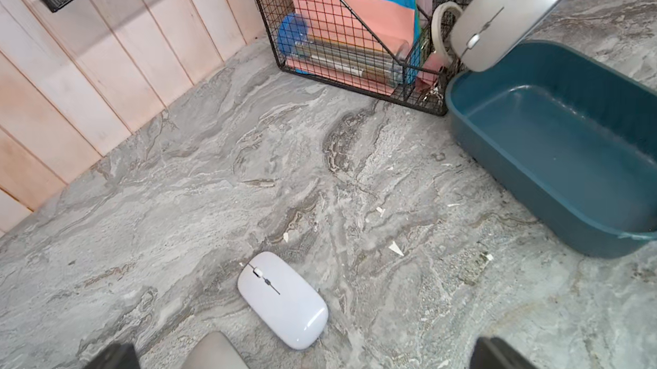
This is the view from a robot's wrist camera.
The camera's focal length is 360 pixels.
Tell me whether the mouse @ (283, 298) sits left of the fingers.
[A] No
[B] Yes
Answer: B
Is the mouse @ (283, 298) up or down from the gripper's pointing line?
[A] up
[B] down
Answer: B
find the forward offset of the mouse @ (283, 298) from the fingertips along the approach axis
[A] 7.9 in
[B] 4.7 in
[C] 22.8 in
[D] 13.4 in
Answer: A
